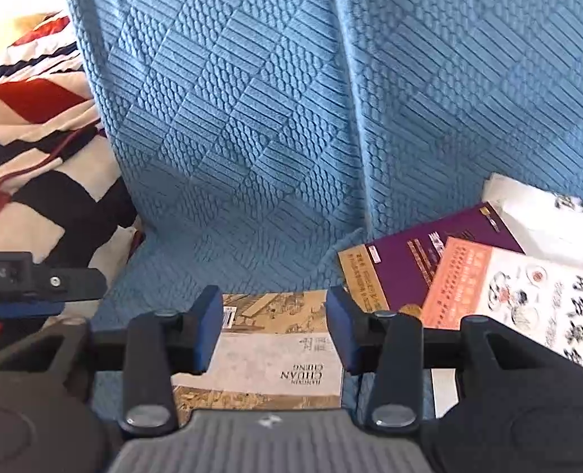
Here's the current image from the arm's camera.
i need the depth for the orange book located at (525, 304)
38.3 centimetres.
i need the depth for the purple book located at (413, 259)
48.4 centimetres.
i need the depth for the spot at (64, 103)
62.3 centimetres.
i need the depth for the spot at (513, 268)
41.4 centimetres.
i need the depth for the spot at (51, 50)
102.7 centimetres.
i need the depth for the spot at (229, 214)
59.4 centimetres.
